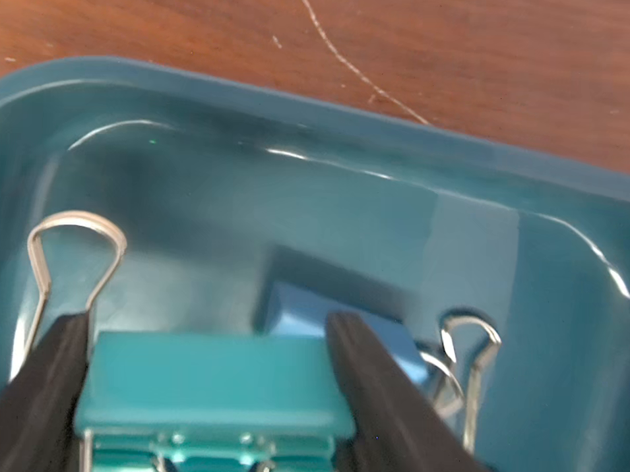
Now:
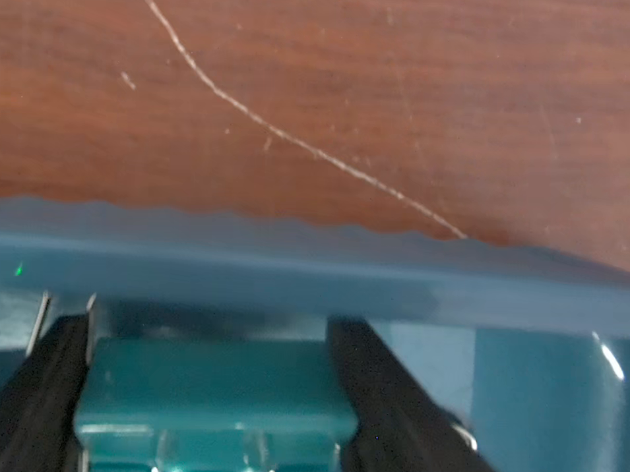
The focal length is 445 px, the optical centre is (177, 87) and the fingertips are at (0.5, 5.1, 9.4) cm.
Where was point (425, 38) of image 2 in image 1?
[498, 35]
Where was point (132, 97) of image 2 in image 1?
[278, 54]
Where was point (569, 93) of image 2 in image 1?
[609, 90]
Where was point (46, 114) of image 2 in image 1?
[218, 58]
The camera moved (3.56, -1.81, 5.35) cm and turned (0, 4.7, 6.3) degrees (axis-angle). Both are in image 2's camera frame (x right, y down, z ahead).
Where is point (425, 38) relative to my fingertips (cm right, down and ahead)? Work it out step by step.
Match in image 1: (498, 35)
Lens distortion: small
Corrected for the turn = (498, 35) rotated by (0, -4.7, -6.3) degrees = (438, 7)
Disparity in y = 7 - 38 = -31 px
Pixels from centre = 7 - 87 = -80 px
Depth = (focal length · move down - pixels from centre · move ahead) / disparity = (445 · (-1.81) - (-80) · 5.35) / (-31) = (-805.45 - (-428)) / (-31) = -377.45 / (-31) = 12.2 cm
Right of the camera = (x - centre x) · depth / focal length = (425 - 177) · 12.2 / 445 = 6.8 cm
Down from the camera = (y - centre y) · depth / focal length = (38 - 87) · 12.2 / 445 = -1.3 cm
Offset = (right, down, depth) - fingertips = (6.8, -1.3, 12.2) - (0.5, 5.1, 9.4) = (6.3, -6.4, 2.8) cm
Between the fingers? no
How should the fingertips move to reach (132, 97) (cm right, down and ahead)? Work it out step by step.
Match in image 1: (278, 54)
Lens distortion: small
Corrected for the turn = (278, 54) rotated by (0, -4.7, -6.3) degrees = (236, 46)
Disparity in x = 236 - 132 = 104 px
Pixels from centre = 236 - 177 = 59 px
Depth = (focal length · move right - pixels from centre · move ahead) / disparity = (445 · 3.56 - 59 · 5.35) / 104 = (1584.2 - 315.65) / 104 = 1268.55 / 104 = 12.2 cm
Right of the camera = (x - centre x) · depth / focal length = (132 - 177) · 12.2 / 445 = -1.2 cm
Down from the camera = (y - centre y) · depth / focal length = (97 - 87) · 12.2 / 445 = 0.3 cm
Offset = (right, down, depth) - fingertips = (-1.2, 0.3, 12.2) - (0.5, 5.1, 9.4) = (-1.7, -4.8, 2.8) cm
Between the fingers? no
